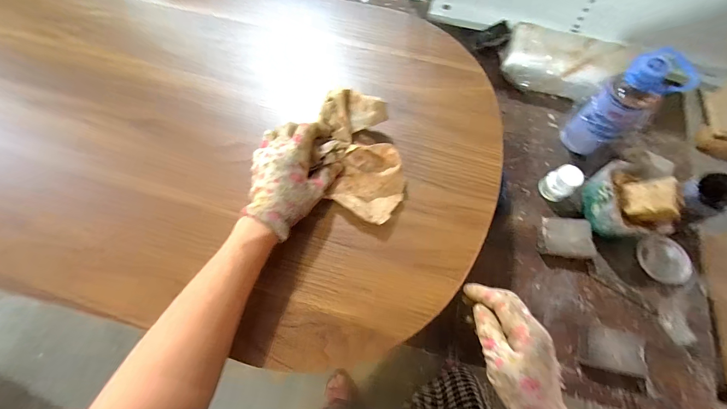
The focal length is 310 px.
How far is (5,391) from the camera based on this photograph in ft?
3.623

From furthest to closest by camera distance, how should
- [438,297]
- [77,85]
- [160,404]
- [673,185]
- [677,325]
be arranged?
[77,85] > [677,325] > [673,185] > [438,297] > [160,404]

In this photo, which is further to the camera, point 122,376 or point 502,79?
point 502,79

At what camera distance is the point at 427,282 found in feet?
1.128

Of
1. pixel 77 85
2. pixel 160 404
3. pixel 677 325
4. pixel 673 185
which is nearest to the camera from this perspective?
pixel 160 404

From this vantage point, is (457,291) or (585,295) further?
(585,295)

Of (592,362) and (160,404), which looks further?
(592,362)

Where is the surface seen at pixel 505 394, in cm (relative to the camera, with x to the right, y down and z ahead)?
(12.9, 17.3, 27.8)

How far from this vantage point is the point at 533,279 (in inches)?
17.58

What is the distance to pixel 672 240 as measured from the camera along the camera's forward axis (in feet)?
1.477

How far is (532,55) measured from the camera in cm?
52.6

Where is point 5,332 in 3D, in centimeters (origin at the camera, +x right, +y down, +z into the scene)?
(-135.6, 48.3, 115.7)

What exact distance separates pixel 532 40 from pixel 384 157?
0.396m

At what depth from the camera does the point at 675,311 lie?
1.377 ft

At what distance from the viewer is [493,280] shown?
45.6 centimetres

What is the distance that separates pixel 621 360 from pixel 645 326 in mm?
77

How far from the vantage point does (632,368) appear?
1.234 ft

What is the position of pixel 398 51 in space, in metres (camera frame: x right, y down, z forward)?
(0.054, -0.234, 0.468)

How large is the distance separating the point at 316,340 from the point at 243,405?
1057mm

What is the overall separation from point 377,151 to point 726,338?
1.455 m

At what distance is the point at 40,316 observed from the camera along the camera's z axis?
46.70 inches

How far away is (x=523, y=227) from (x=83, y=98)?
105.1 centimetres

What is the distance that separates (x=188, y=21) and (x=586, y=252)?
66.4 cm
